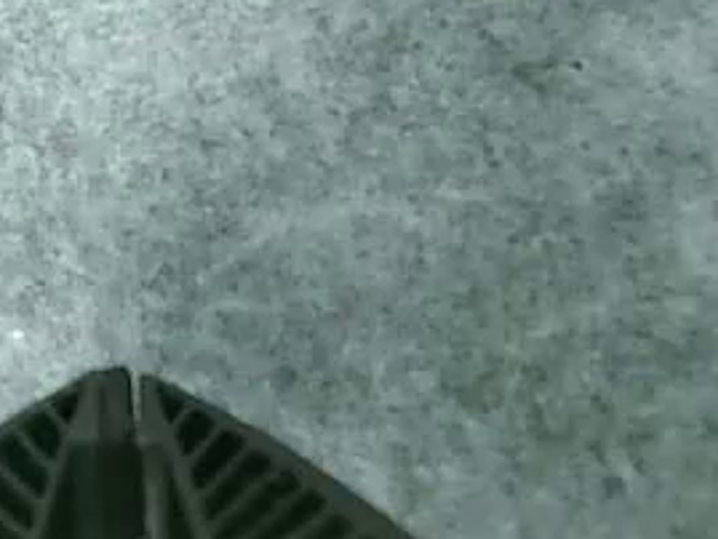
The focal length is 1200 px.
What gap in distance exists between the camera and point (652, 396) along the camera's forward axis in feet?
0.51

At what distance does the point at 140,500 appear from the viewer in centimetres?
11.9

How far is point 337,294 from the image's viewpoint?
0.15m

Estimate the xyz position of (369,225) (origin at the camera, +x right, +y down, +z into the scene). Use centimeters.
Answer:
(0.1, -0.6, 15.4)

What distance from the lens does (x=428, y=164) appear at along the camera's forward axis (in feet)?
0.51

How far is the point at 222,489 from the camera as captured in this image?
0.11 m

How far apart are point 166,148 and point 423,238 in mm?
35

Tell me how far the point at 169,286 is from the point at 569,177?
0.171 feet

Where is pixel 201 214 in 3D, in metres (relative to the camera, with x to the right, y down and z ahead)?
(-0.020, -0.007, 0.153)

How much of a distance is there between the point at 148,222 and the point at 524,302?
0.05 m

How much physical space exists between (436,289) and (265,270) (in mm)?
22

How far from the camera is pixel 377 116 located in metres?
0.15

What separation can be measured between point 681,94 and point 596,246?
22mm

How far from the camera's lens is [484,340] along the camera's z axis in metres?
0.15

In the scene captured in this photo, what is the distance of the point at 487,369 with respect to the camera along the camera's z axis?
15.4 centimetres

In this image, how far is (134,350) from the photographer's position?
15.2 cm

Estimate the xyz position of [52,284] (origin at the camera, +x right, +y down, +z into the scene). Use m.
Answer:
(-0.039, 0.002, 0.152)

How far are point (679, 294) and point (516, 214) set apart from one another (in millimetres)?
22
